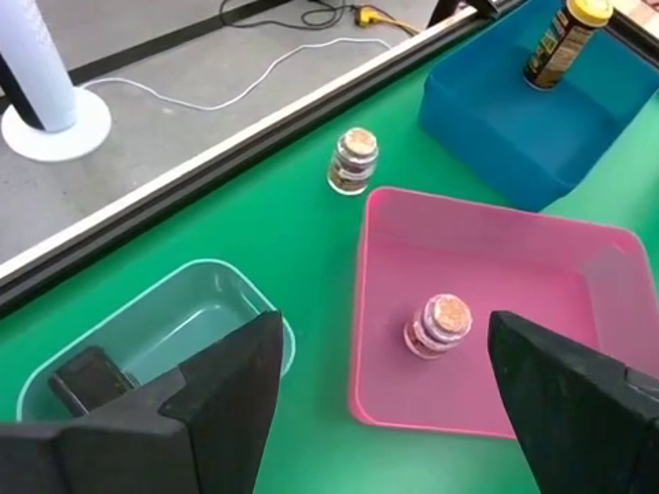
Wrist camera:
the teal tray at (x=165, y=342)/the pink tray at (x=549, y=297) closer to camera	the teal tray
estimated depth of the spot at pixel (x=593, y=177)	50.8 centimetres
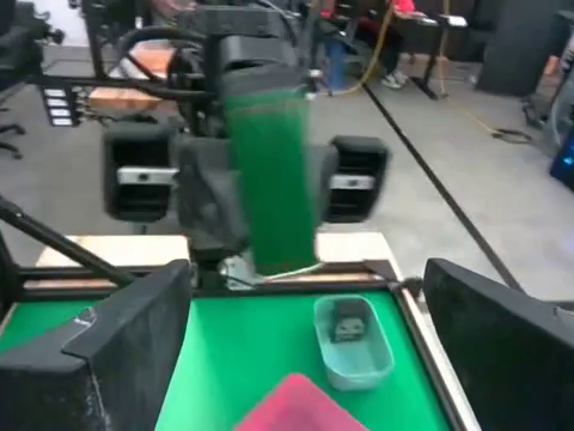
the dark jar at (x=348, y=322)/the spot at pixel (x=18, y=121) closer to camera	the dark jar at (x=348, y=322)
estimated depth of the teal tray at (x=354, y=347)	68.5 centimetres
